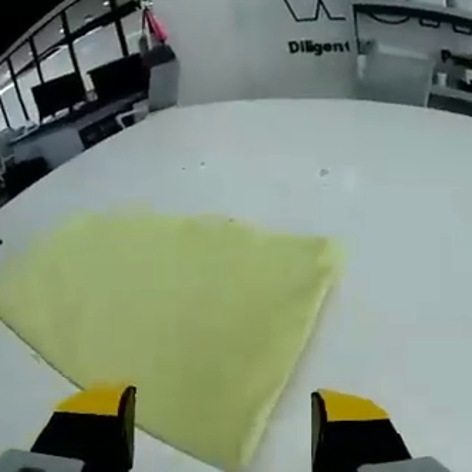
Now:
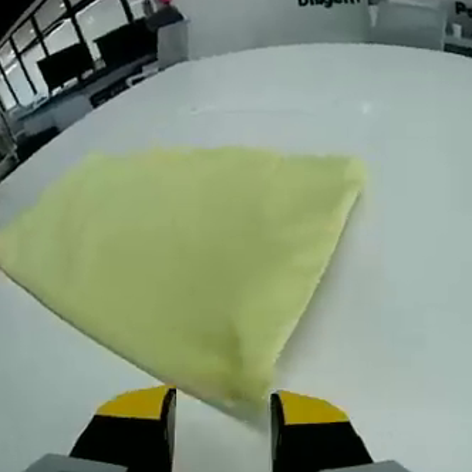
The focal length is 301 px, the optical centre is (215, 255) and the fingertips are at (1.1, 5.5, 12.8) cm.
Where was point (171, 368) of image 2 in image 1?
[161, 428]
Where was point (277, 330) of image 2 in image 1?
[259, 408]
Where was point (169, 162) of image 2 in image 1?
[162, 230]
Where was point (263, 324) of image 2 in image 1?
[245, 402]
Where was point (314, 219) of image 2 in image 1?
[291, 304]
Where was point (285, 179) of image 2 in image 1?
[264, 259]
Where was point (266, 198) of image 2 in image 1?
[246, 277]
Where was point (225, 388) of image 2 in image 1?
[213, 453]
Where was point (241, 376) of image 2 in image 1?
[227, 445]
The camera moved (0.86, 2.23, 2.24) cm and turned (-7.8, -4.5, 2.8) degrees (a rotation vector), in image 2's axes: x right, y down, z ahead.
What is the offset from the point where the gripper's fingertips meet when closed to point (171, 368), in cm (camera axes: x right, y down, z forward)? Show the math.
Same point in image 1: (161, 428)
Lens distortion: too large to triangulate
Estimated depth ≈ 15.0 cm
Right of the camera ≈ -2.3 cm
Down from the camera ≈ 6.0 cm
Offset = (right, down, depth) - fingertips = (-2.3, 6.0, 15.0) - (1.1, 5.5, 12.8) = (-3.4, 0.5, 2.2) cm
Between the fingers? no
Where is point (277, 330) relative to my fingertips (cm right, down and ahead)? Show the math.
Same point in image 1: (259, 408)
Lens distortion: too large to triangulate
Estimated depth ≈ 14.3 cm
Right of the camera ≈ 3.1 cm
Down from the camera ≈ 3.7 cm
Offset = (right, down, depth) - fingertips = (3.1, 3.7, 14.3) - (1.1, 5.5, 12.8) = (2.0, -1.8, 1.5) cm
Between the fingers? no
